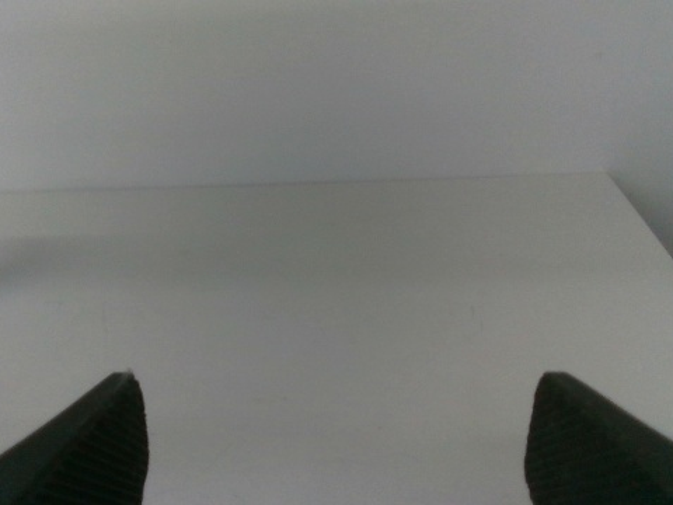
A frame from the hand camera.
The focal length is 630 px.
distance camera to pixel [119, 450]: 10.2 centimetres
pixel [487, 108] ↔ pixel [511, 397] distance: 32.8 centimetres
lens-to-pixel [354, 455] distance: 32.7 centimetres
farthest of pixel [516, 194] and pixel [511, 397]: Pixel [516, 194]
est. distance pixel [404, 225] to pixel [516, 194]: 12.0 centimetres
